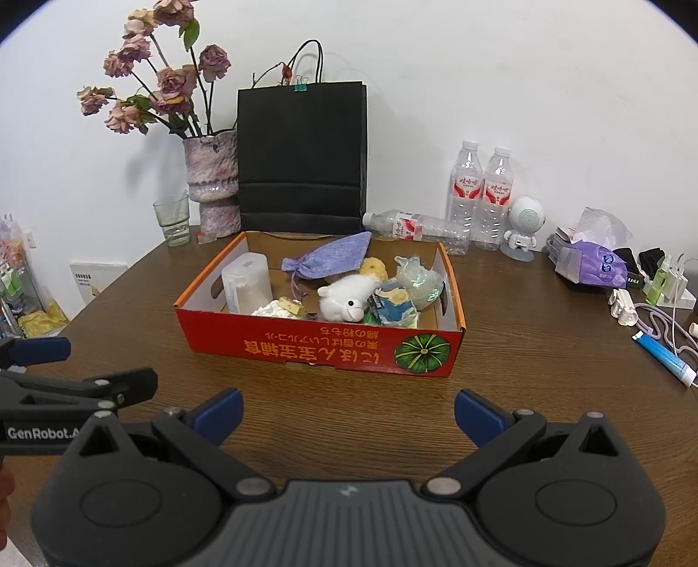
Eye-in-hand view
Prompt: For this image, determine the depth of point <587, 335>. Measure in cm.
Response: Approximately 42.7 cm

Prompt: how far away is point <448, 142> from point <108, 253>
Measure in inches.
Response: Approximately 45.1 in

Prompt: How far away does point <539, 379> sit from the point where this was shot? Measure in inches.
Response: Approximately 14.0 in

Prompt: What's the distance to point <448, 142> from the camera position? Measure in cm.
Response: Approximately 59.4 cm

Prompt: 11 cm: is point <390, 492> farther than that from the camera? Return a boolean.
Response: False

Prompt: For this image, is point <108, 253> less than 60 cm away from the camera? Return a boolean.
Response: False

